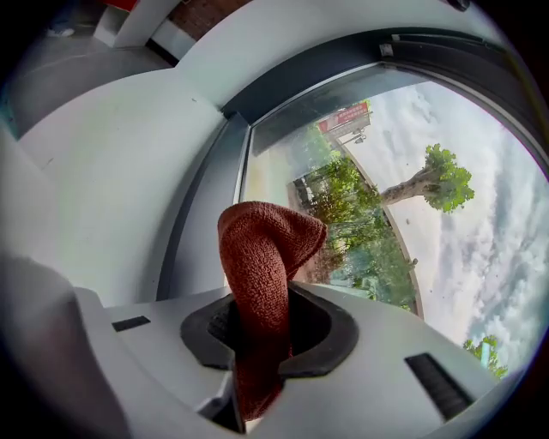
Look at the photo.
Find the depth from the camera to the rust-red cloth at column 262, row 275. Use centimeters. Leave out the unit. 7.4
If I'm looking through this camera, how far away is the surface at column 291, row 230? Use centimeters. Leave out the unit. 9.1
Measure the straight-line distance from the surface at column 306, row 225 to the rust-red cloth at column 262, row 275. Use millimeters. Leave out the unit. 47
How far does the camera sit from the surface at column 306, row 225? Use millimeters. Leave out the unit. 94
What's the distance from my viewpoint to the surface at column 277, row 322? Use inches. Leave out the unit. 2.5
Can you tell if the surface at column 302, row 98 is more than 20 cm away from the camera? Yes.
